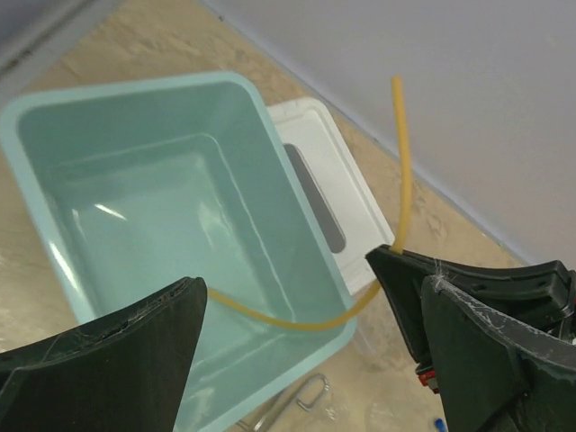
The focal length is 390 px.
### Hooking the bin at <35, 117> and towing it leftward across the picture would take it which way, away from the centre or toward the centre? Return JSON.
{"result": "away from the centre"}

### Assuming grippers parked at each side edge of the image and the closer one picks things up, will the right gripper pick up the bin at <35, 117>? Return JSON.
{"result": "no"}

